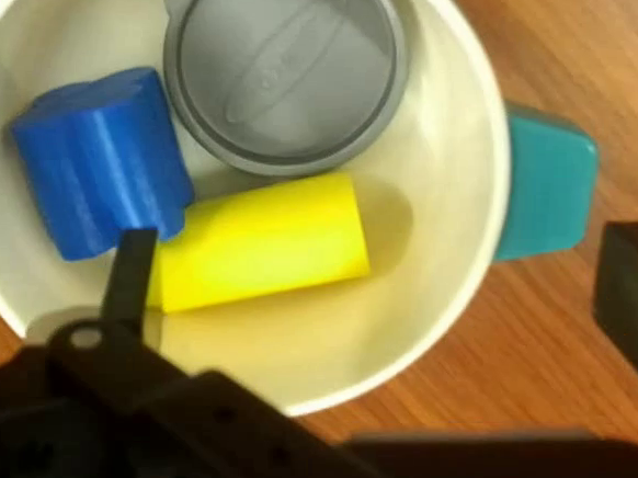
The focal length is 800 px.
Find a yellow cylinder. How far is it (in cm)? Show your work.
Position in the image: (265, 240)
Edge pixels: (241, 193), (261, 296)
Span in the image = sqrt((261 - 241)**2 + (296 - 193)**2) = 105 px
Real span ~ 2.8 cm
Depth = focal length * real span / span in the image = 800 * 2.8 / 105 = 21.3 cm
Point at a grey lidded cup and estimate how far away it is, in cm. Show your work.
Position in the image: (287, 60)
Edge pixels: (166, 85), (405, 32)
Span in the image = sqrt((405 - 166)**2 + (85 - 32)**2) = 245 px
Real span ~ 6.6 cm
Depth = focal length * real span / span in the image = 800 * 6.6 / 245 = 21.6 cm
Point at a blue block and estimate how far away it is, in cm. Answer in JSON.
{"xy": [101, 159], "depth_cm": 20.0}
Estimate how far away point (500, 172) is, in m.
0.172
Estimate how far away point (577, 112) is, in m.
0.228
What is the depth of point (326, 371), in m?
0.197
